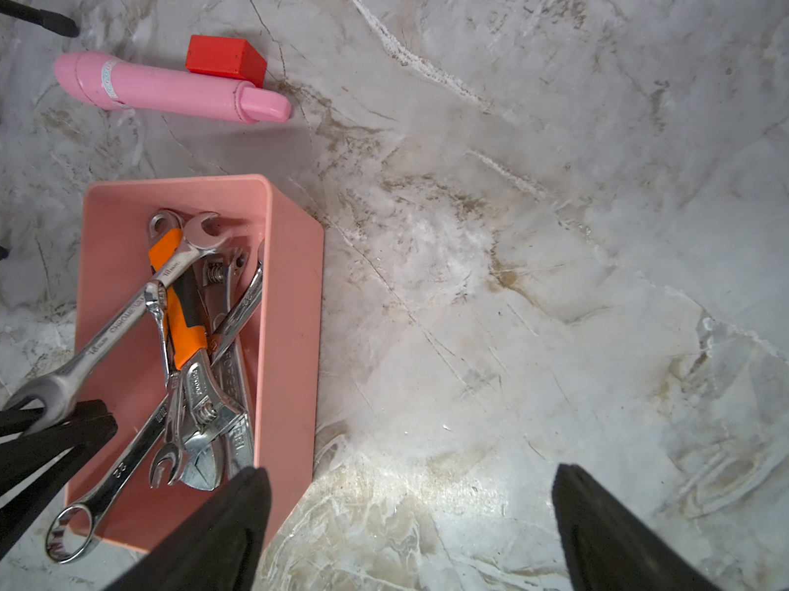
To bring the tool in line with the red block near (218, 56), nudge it left.
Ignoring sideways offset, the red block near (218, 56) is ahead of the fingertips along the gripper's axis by 27.1 centimeters.
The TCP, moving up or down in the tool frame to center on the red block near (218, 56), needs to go 13.1 centimeters up.
